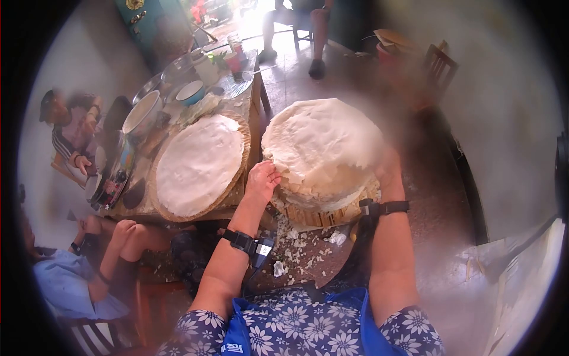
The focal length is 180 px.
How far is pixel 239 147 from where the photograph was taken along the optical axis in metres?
0.496

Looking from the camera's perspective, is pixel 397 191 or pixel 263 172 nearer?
pixel 397 191

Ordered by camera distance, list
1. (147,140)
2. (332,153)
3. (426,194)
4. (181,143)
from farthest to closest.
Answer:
(426,194) → (147,140) → (181,143) → (332,153)

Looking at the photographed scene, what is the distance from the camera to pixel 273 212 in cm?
88.6

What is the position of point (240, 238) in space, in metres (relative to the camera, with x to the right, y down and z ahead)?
(-0.108, 0.126, 0.348)

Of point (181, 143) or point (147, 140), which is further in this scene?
point (147, 140)

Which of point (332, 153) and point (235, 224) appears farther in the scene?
point (332, 153)

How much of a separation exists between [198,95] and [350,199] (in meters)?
0.735

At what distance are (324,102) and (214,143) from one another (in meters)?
0.381

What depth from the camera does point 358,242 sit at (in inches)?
16.00

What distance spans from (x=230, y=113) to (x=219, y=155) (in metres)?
0.191

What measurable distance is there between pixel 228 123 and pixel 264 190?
11.09 inches

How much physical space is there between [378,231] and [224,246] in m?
0.317

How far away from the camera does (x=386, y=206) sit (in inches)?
13.68

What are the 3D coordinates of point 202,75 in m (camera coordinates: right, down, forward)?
(-0.401, -0.449, 0.641)

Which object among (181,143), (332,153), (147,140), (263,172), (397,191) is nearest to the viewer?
(397,191)

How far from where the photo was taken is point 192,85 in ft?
2.016

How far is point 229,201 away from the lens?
17.89 inches

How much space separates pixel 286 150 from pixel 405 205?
35.5cm

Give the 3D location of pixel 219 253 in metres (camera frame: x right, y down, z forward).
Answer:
(-0.147, 0.151, 0.316)

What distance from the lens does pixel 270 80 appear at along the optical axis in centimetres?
140.8

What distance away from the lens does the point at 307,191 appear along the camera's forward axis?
0.486 m

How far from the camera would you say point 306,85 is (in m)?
1.306
